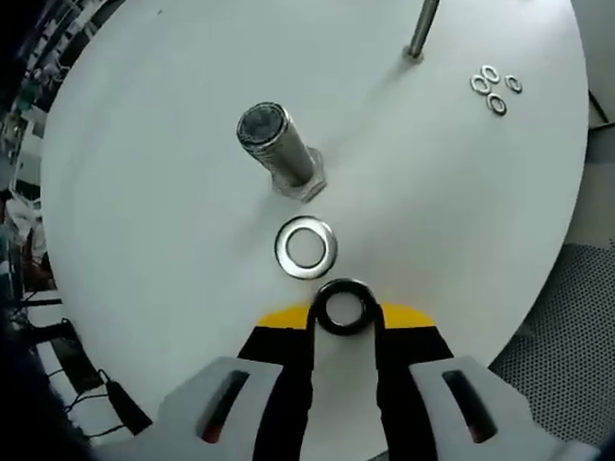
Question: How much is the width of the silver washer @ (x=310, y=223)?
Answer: Roughly 1.4 inches.

